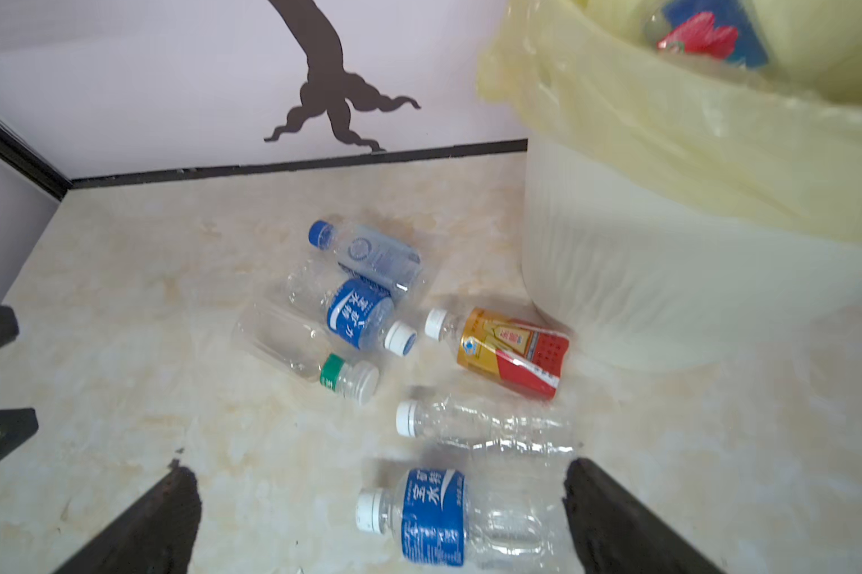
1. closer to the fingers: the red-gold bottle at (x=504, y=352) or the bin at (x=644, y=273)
The bin.
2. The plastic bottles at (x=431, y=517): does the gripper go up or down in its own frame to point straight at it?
Down.
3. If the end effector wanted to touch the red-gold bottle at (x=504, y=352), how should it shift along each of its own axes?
115mm to the right, 131mm down and 209mm forward.
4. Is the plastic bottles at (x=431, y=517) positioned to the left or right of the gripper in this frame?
Right.
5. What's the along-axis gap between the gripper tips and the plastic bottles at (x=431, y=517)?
115mm.
